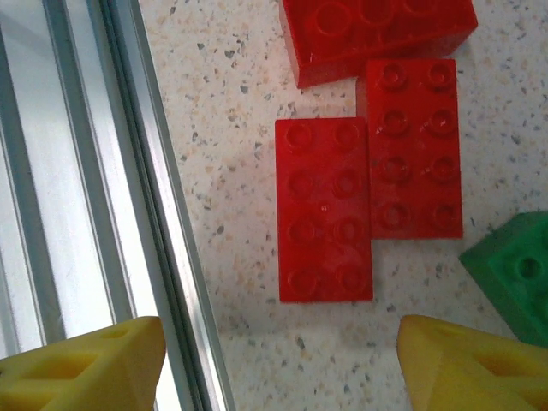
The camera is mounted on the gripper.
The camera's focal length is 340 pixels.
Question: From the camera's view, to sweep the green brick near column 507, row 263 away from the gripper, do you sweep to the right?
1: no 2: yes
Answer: 2

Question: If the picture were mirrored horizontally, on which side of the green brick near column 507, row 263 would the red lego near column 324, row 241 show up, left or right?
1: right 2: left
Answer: 1

